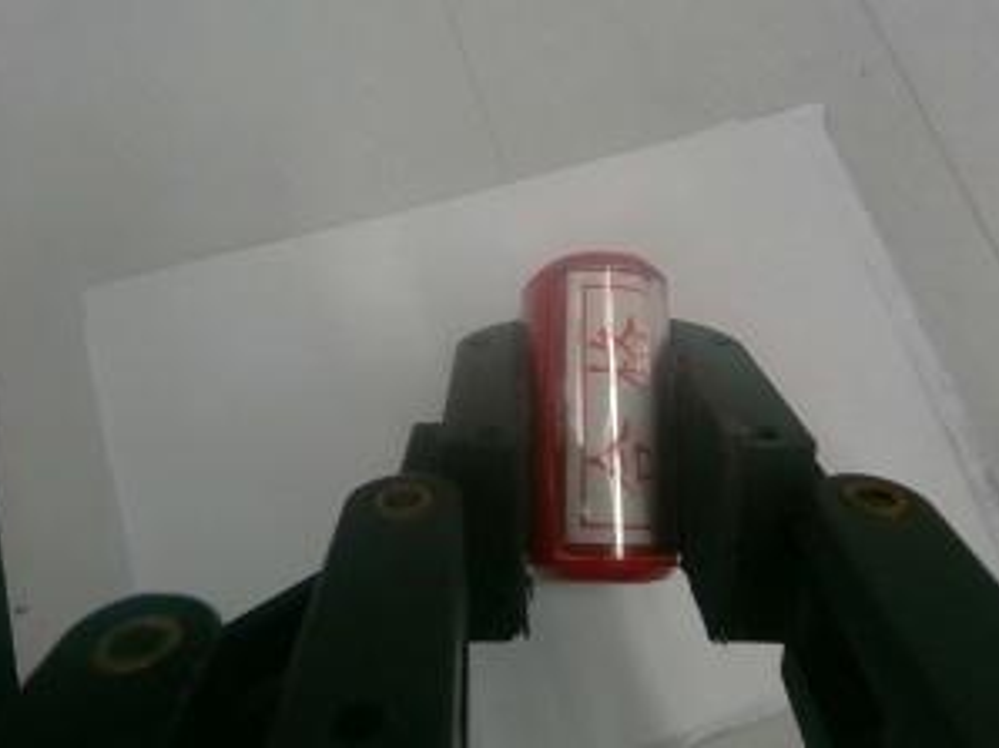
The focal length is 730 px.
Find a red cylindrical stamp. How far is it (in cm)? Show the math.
Location: (595, 296)
Edge pixels: (595, 252), (603, 578)
Size in pixels = √((603 - 595)² + (578 - 252)²) = 326 px
Physical size ≈ 4.2 cm
Distance = focal length · physical size / size in pixels = 730 · 4.2 / 326 = 9.4 cm
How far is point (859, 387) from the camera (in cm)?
13.9
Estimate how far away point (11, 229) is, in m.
0.14
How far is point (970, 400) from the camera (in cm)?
14.1
